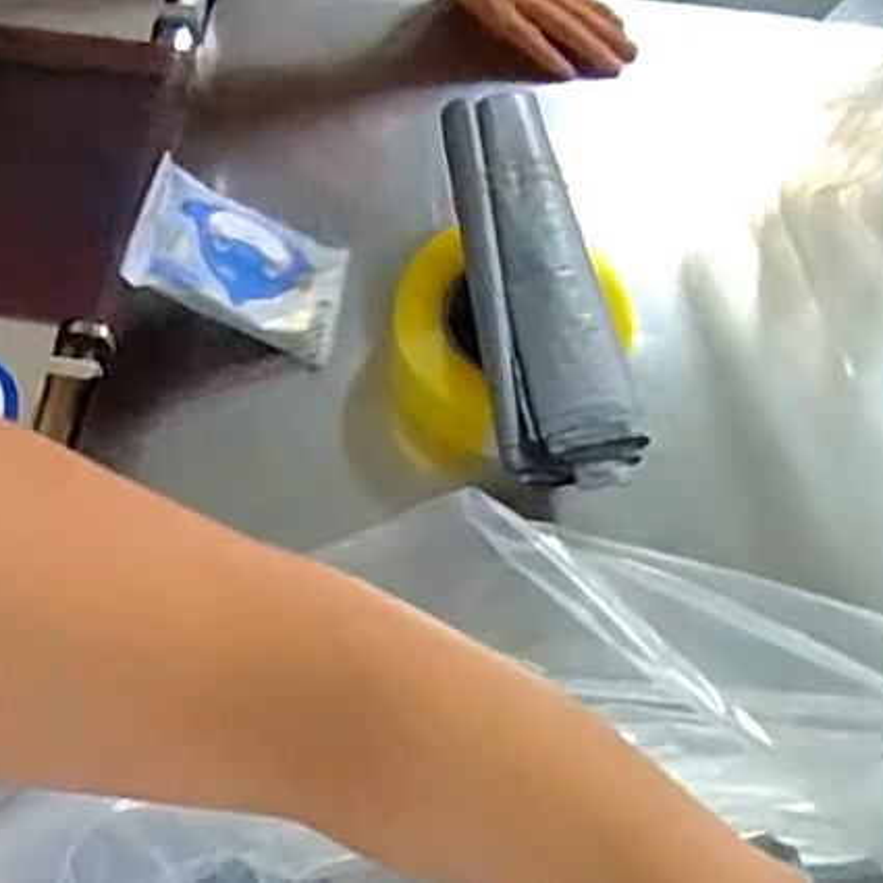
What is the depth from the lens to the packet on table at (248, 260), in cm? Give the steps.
Edges: (136, 220), (340, 310)
True size across the line of sight ≈ 13.8 cm
Size in pixels = √((340 - 136)² + (310 - 220)²) = 223 px
Focal length ≈ 1200 px
Distance from the camera = focal length · true size / size in pixels = 1200 · 13.8 / 223 = 74.3 cm
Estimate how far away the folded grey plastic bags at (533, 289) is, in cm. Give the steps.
Edges: (505, 91), (579, 485)
True size across the line of sight ≈ 22.7 cm
Size in pixels = √((579 - 505)² + (485 - 91)²) = 401 px
Distance from the camera = focal length · true size / size in pixels = 1200 · 22.7 / 401 = 67.9 cm
